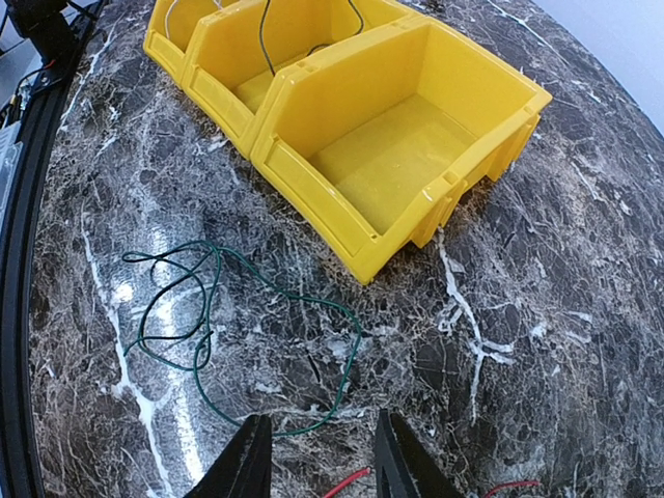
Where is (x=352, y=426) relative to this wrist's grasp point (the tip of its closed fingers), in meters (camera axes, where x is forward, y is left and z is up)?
(0.097, -0.017, -0.052)

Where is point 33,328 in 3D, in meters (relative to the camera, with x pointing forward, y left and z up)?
(0.220, 0.236, -0.064)

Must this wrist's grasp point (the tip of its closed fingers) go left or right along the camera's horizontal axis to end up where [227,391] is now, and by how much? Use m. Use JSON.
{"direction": "left", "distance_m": 0.058}

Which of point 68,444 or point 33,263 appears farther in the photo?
point 33,263

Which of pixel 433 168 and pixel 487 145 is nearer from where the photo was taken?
pixel 487 145

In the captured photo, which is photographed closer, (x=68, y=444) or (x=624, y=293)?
(x=68, y=444)

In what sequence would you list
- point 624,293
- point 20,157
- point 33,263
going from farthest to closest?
point 20,157, point 33,263, point 624,293

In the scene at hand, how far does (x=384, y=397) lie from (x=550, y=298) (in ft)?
0.450

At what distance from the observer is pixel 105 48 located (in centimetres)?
38.8

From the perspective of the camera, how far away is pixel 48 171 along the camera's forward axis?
291 mm

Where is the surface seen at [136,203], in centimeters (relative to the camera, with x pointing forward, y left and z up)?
(26.4, 15.3, 3.8)

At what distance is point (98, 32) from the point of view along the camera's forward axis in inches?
16.48

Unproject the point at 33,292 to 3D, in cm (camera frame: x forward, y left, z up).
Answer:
(23.4, 24.7, -3.6)

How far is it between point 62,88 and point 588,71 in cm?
69.2

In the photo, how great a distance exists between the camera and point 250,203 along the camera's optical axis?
25.7 cm

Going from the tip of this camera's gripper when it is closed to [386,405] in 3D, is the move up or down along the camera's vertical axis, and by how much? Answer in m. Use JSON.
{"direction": "down", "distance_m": 0.040}

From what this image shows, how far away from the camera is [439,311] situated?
0.217 m

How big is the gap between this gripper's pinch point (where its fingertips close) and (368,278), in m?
0.111

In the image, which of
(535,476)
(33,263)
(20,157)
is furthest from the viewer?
(20,157)

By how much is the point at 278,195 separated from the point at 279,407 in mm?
148

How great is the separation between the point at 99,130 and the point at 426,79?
327mm

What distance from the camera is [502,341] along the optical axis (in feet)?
0.675

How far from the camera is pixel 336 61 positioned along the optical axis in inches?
8.15

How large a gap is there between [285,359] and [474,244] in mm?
150

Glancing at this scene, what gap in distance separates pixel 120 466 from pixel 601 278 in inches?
14.67

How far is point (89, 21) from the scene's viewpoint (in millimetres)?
437

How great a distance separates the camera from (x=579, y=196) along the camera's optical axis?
0.250m
